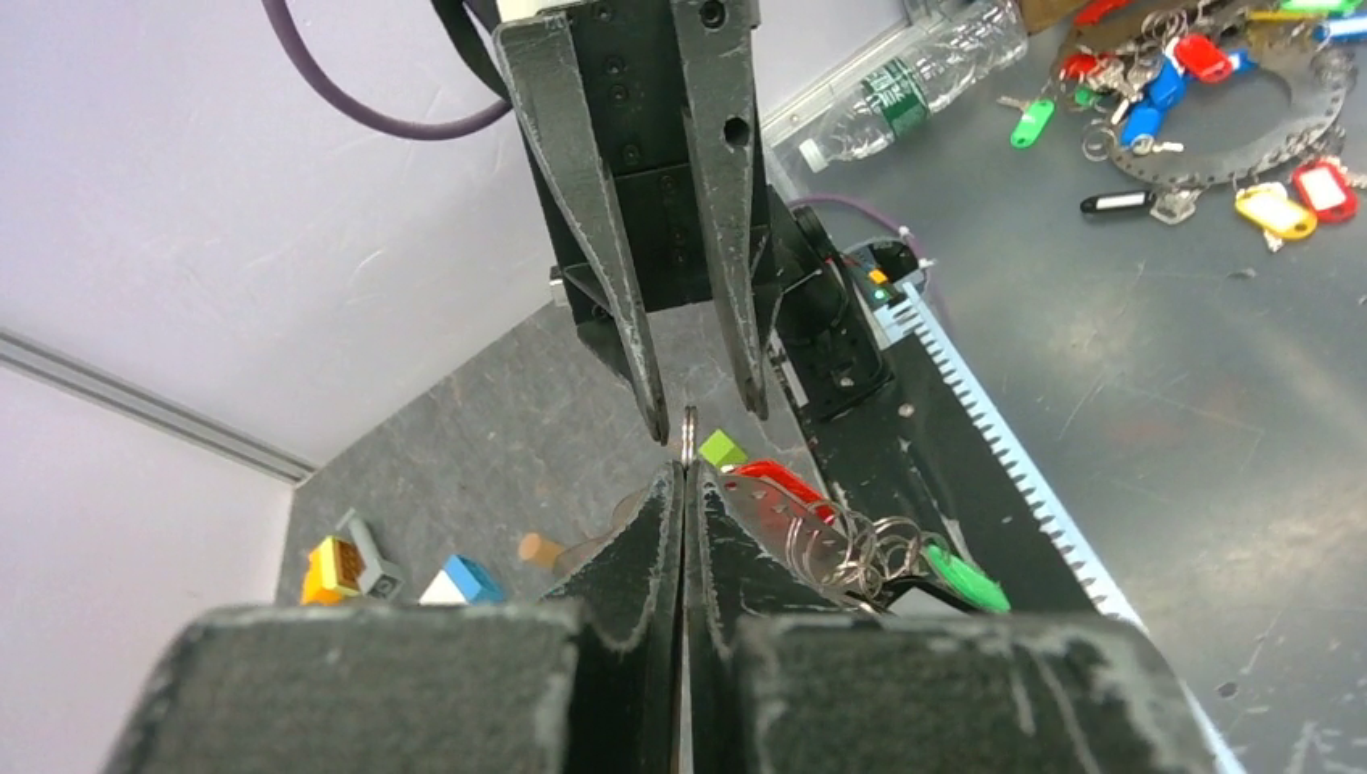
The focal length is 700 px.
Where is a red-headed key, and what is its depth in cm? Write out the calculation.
Pixel: (1198, 55)
Endpoints: (1180, 40), (1226, 77)
Size in the image = sqrt((1226 - 1180)**2 + (77 - 40)**2) = 59 px
Physical size ~ 4.3 cm
Distance = focal length * physical size / size in the image = 700 * 4.3 / 59 = 51.0 cm
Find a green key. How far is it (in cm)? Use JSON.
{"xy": [966, 579], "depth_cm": 43.6}
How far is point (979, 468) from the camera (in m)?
0.473
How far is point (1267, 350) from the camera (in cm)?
41.3
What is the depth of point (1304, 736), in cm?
32.8
